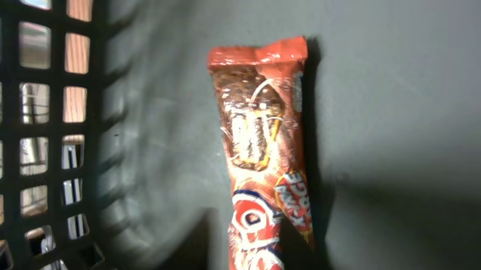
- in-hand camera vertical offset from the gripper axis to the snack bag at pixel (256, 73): Up by 0.05 m
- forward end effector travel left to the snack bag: 0.05 m
